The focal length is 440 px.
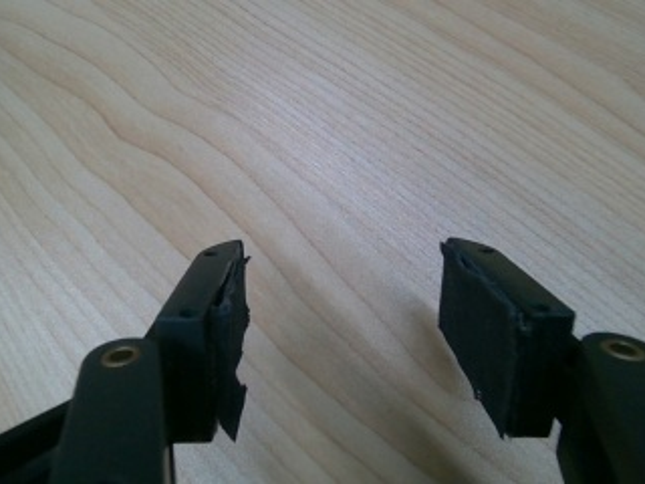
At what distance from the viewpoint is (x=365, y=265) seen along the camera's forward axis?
4.99 inches

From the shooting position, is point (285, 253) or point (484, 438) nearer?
point (484, 438)

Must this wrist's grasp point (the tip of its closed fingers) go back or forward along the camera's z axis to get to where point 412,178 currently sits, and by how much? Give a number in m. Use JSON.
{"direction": "forward", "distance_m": 0.024}

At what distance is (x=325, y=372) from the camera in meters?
0.12

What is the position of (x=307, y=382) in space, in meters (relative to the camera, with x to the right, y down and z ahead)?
(-0.004, 0.037, 0.115)

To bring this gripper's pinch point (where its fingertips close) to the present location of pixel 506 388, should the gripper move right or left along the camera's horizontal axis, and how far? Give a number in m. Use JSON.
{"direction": "right", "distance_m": 0.025}

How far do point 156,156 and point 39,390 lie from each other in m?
0.08

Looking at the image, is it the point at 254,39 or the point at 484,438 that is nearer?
the point at 484,438

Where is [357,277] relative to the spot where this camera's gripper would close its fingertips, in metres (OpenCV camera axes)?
(0.005, 0.004, 0.013)

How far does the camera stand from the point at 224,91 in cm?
15.7

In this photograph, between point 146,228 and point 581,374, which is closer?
point 581,374

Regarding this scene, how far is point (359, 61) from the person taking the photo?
6.20 inches

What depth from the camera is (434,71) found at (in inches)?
6.03

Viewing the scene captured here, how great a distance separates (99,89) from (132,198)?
0.05 m

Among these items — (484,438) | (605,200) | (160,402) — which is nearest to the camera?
(160,402)

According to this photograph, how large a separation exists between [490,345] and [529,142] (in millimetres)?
87

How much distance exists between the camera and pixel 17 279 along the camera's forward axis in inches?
5.24

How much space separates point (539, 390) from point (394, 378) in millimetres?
48

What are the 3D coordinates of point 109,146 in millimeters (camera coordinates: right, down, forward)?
(-75, -34, 151)

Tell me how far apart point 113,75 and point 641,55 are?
187 mm

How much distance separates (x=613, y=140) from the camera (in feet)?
0.45

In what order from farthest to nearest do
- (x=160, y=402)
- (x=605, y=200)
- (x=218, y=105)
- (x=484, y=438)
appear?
(x=218, y=105) > (x=605, y=200) > (x=484, y=438) > (x=160, y=402)

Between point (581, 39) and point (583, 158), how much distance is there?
50 millimetres

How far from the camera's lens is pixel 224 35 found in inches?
6.65

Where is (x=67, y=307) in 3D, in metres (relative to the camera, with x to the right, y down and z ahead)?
(-0.076, 0.020, 0.128)

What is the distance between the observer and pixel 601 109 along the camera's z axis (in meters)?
0.14

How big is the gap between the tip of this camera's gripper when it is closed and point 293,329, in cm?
2.3
